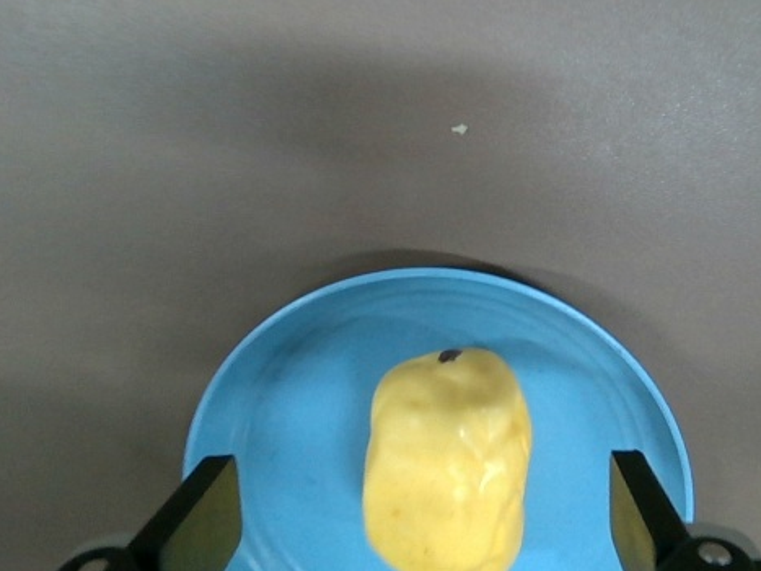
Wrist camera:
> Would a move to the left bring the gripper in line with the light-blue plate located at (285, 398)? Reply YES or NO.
YES
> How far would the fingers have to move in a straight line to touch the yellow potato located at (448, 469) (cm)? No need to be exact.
around 5 centimeters
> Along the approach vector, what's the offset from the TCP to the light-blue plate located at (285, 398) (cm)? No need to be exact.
around 10 centimeters
